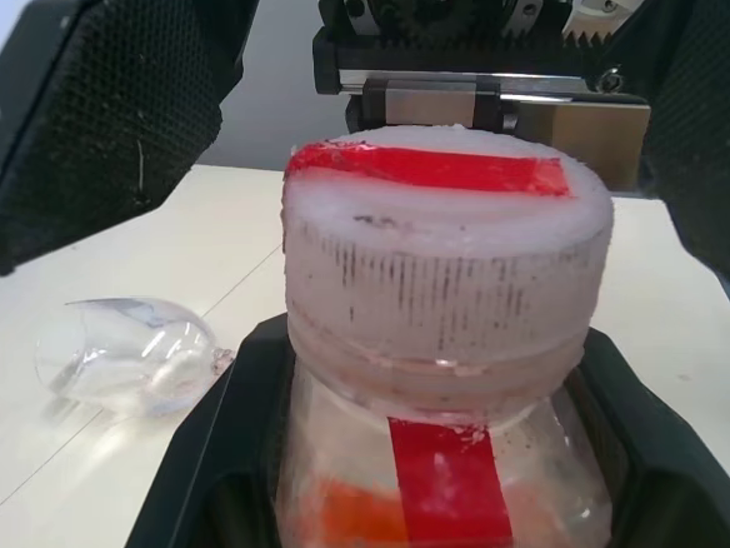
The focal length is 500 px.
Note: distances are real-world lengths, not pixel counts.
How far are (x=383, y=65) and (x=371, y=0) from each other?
0.014m

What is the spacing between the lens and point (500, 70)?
10.5 cm

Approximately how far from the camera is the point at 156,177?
0.072 meters

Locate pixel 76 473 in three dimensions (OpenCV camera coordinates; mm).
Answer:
(-154, 107, 262)

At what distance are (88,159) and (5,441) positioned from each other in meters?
0.301

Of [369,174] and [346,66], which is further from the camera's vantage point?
[346,66]

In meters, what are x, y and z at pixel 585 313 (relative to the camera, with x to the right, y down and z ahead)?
(0.028, 0.005, 0.062)

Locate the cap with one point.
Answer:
(446, 260)

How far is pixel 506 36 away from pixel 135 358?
0.847 ft

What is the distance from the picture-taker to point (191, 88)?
0.075 m

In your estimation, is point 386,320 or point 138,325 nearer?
point 386,320

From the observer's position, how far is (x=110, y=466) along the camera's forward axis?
0.265 meters

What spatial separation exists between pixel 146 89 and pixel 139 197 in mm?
15

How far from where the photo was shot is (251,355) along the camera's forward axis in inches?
2.81

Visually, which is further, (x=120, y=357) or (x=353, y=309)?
(x=120, y=357)

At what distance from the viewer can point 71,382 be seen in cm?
28.3

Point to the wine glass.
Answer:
[129, 353]

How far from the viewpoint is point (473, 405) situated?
5.8 cm

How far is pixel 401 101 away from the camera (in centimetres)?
10.8
